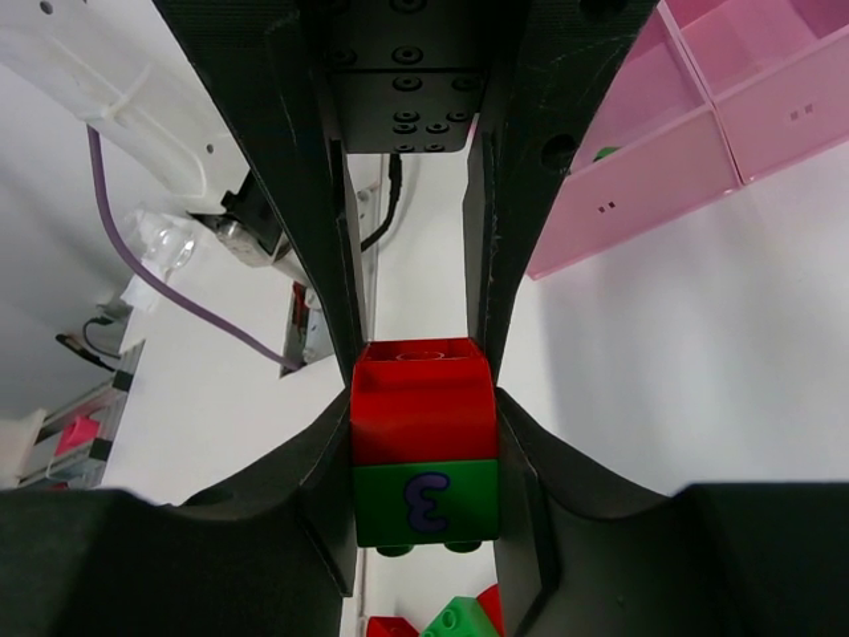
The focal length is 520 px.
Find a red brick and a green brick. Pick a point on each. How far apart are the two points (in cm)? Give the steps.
Red brick: pixel (425, 406), depth ~ 11.3 cm
Green brick: pixel (426, 498), depth ~ 11.3 cm
Gap in the image plane ~ 2.0 cm
Depth gap = 11.3 - 11.3 = 0.0 cm
Straight-line distance = sqrt(gap in the image plane**2 + depth gap**2) = sqrt(2.0**2 + 0.0**2) = 2.0 cm
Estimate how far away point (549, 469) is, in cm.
8.7
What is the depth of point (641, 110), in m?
0.392
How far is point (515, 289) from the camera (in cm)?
13.8
